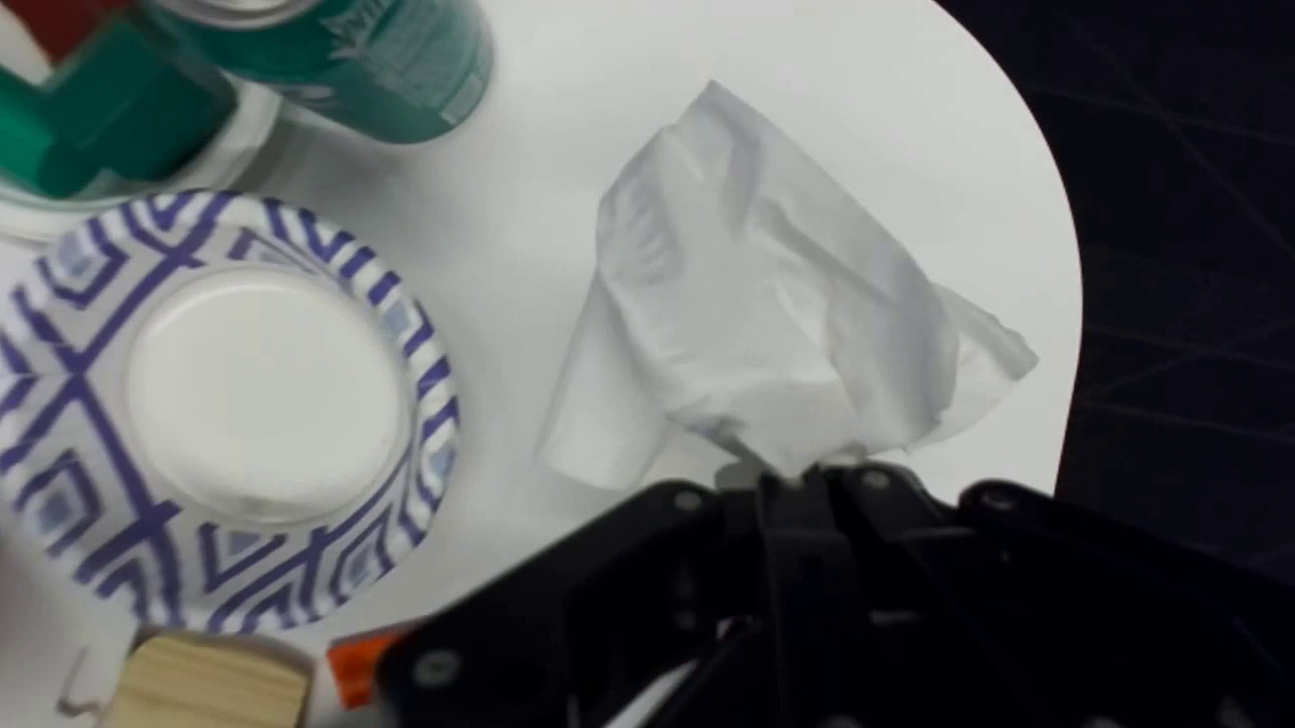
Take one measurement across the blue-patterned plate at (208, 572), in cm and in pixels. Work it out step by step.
True size: about 14.4 cm
Edge pixels: (229, 193), (229, 632)
Apparent size = 632 - 193 = 439 px
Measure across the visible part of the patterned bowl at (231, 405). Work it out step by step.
True size: about 14.4 cm
Edge pixels: (229, 193), (229, 632)
Apparent size = 632 - 193 = 439 px
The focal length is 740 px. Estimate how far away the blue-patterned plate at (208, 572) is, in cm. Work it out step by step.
Depth = focal length * true size / apparent size = 740 * 14.4 / 439 = 24.3 cm
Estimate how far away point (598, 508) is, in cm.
29.2
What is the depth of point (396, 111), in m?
0.215
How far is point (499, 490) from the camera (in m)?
0.290
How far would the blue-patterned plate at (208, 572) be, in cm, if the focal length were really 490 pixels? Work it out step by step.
Depth = focal length * true size / apparent size = 490 * 14.4 / 439 = 16.1 cm
